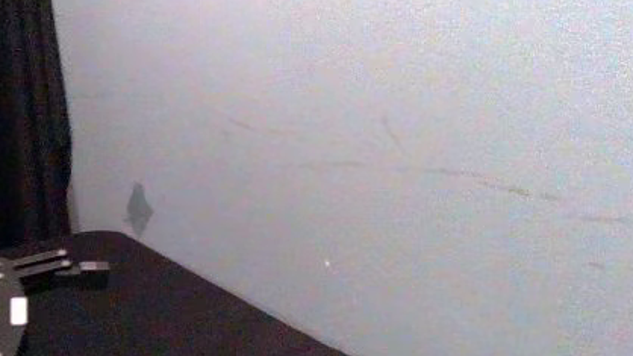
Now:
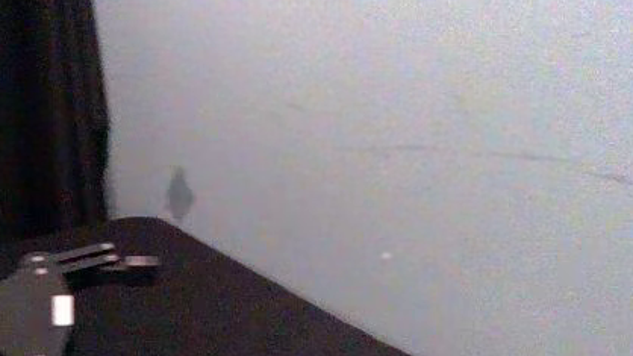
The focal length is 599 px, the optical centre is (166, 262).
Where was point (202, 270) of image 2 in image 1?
[159, 280]
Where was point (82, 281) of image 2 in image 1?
[37, 284]
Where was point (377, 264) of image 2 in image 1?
[319, 271]
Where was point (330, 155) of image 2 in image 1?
[275, 170]
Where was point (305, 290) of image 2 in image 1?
[255, 297]
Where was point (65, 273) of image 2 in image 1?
[21, 277]
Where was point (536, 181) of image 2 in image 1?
[452, 193]
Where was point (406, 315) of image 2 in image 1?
[346, 319]
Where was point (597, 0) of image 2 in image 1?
[494, 35]
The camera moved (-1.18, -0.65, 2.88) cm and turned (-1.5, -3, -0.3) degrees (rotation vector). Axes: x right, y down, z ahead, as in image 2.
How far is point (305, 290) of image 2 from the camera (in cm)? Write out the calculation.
Match in image 1: (255, 297)
Lens distortion: small
Without the rotation = (255, 297) rotated by (1.5, 3, 0.3) degrees = (287, 282)
Disparity in x = 287 − 305 = -18 px
Pixels from centre = 287 − 166 = 121 px
Depth = (focal length × move right − pixels from centre × move ahead) ÷ disparity = (599 × (-1.18) − 121 × 2.88) ÷ (-18) = (-706.82 − 348.48) ÷ (-18) = -1055.3 ÷ (-18) = 58.6 cm
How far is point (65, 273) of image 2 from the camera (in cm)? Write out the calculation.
Match in image 1: (21, 277)
Lens distortion: small
Without the rotation = (21, 277) rotated by (1.5, 3, 0.3) degrees = (54, 261)
Disparity in y = 261 − 273 = -12 px
Pixels from centre = 261 − 262 = -1 px
Depth = (focal length × move down − pixels from centre × move ahead) ÷ disparity = (599 × (-0.65) − (-1) × 2.88) ÷ (-12) = (-389.35 − (-2.88)) ÷ (-12) = -386.47 ÷ (-12) = 32.2 cm
